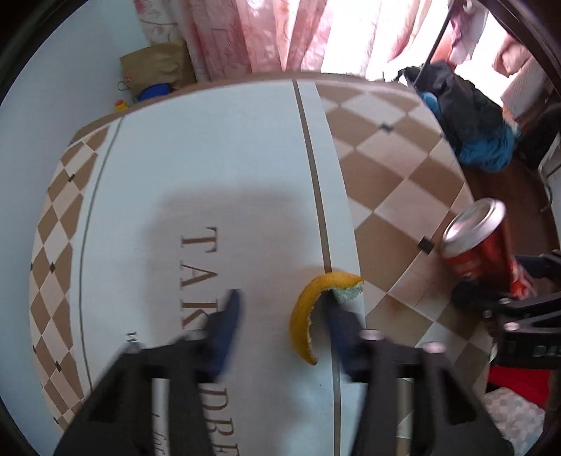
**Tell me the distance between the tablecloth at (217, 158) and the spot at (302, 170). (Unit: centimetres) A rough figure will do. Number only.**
7

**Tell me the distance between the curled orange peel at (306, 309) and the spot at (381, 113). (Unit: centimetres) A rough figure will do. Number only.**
22

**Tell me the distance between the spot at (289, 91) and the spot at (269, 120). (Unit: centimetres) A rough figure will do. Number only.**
6

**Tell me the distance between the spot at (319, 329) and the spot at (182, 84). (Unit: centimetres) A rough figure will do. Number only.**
98

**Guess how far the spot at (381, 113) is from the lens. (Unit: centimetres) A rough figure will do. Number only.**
19

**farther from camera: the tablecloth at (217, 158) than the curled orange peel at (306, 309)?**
yes

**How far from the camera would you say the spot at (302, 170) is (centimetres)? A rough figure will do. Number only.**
17

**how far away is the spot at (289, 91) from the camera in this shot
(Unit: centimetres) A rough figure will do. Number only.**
20

